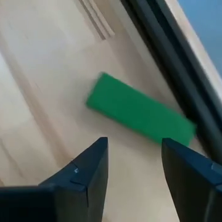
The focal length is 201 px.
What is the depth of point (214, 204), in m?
0.06
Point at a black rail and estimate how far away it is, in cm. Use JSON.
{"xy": [185, 92], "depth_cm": 14.4}
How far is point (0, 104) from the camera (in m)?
0.13
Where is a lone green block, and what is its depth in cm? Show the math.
Location: (140, 116)
Edge pixels: (93, 88), (192, 140)
Size in pixels = √((192 − 93)² + (140 − 88)²) = 112 px
Actual size ≈ 7.4 cm
Depth = focal length × actual size / size in pixels = 201 × 7.4 / 112 = 13.3 cm
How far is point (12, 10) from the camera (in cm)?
13.7
